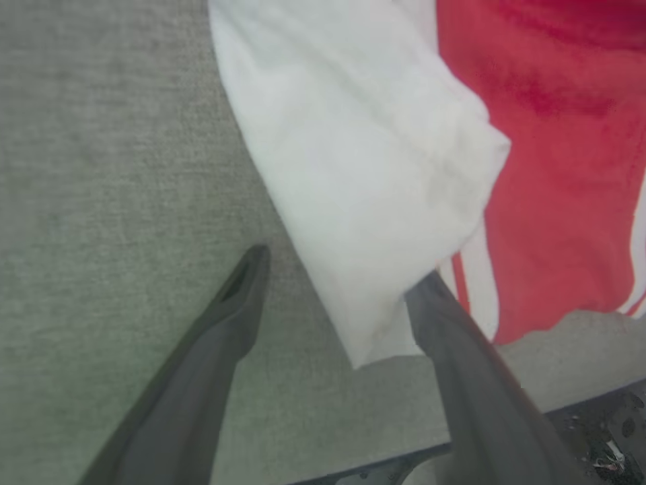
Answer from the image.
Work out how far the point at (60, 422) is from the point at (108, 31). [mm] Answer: 110 millimeters
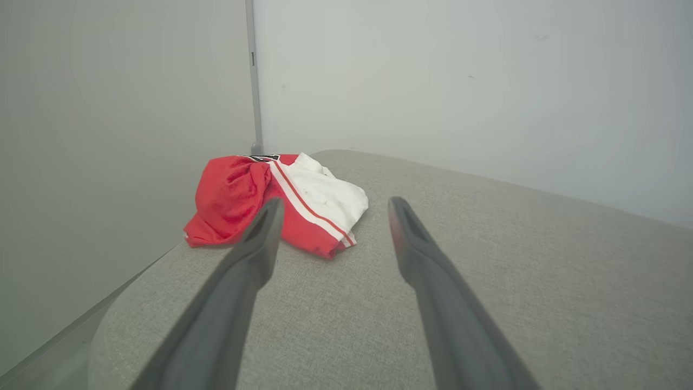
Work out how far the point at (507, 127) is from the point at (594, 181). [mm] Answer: 225 millimeters
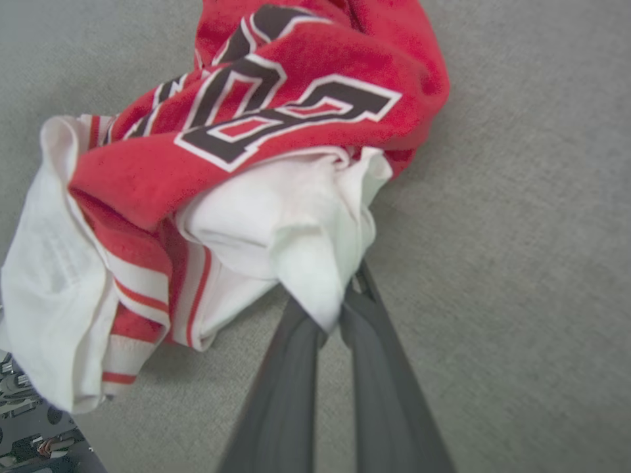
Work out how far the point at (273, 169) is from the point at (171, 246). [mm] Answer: 70 millimeters
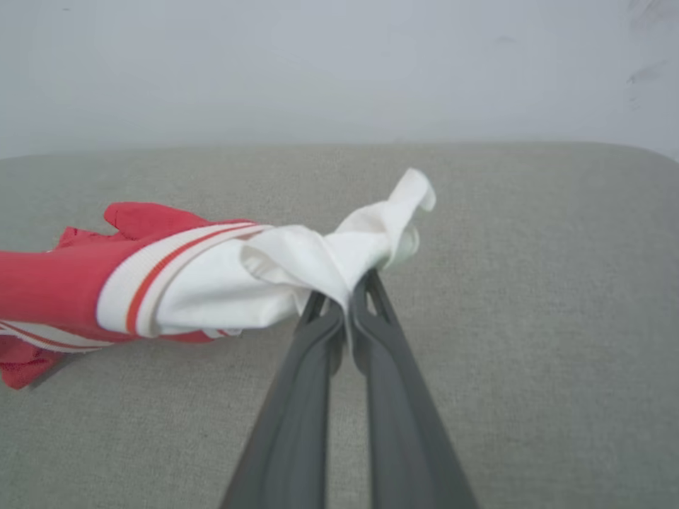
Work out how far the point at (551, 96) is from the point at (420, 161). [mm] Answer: 288 millimeters
